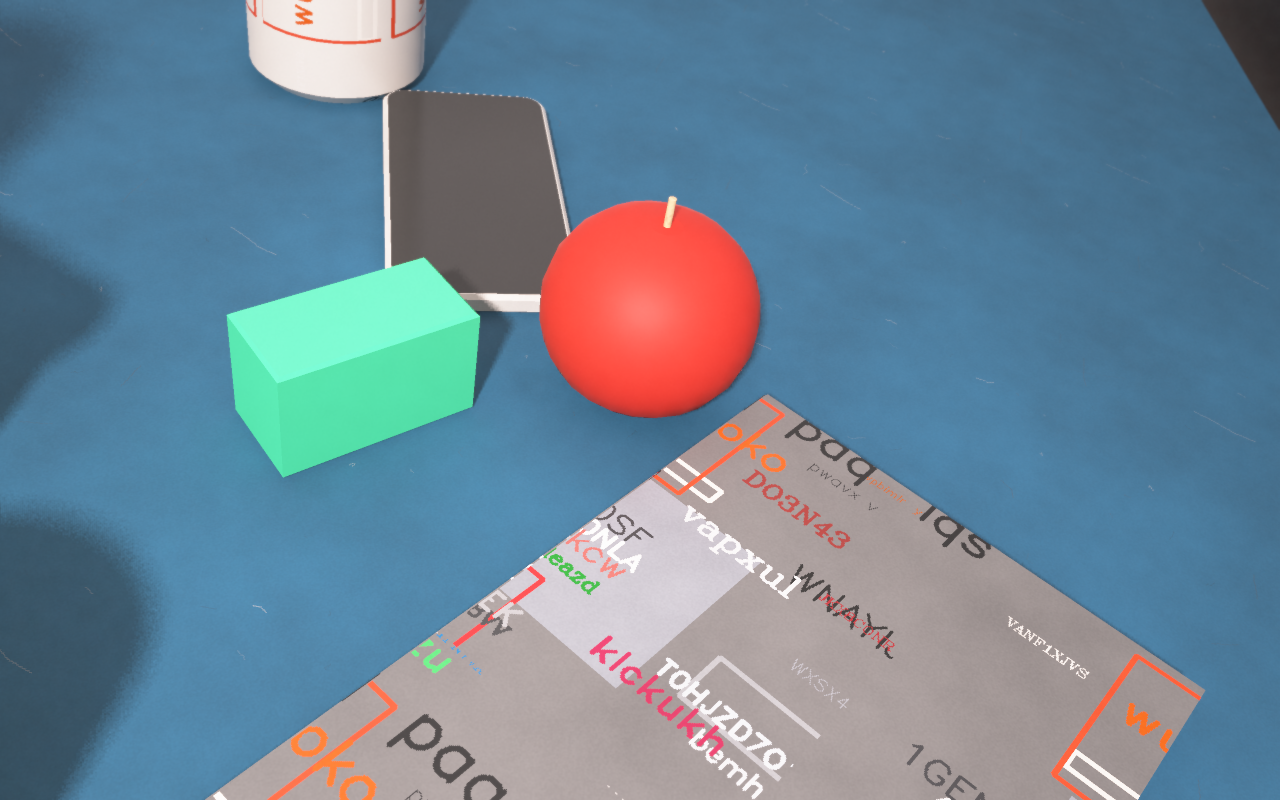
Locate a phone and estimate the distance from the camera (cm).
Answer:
[473,193], 48.0 cm

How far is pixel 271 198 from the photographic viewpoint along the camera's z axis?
470mm

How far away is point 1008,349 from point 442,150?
24.5 cm

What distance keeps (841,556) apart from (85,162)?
0.330 m

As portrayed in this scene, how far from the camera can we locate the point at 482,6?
0.623 m

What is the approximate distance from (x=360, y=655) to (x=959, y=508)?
0.202 m

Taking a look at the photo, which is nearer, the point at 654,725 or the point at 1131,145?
the point at 654,725

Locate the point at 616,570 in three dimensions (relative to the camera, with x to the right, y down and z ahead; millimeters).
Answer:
(-7, 48, 337)

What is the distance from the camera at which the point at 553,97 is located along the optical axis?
0.564 meters

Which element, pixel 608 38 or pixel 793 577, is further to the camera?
pixel 608 38

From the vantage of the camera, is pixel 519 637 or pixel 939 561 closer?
pixel 519 637

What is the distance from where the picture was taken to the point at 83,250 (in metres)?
0.430

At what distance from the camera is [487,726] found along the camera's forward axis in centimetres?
29.4

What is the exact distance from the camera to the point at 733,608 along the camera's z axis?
1.094ft

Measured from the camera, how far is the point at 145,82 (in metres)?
0.518

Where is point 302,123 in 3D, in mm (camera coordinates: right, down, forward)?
(-145, -119, 514)

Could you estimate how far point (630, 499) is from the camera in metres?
0.358

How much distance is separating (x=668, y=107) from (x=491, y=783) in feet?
1.231
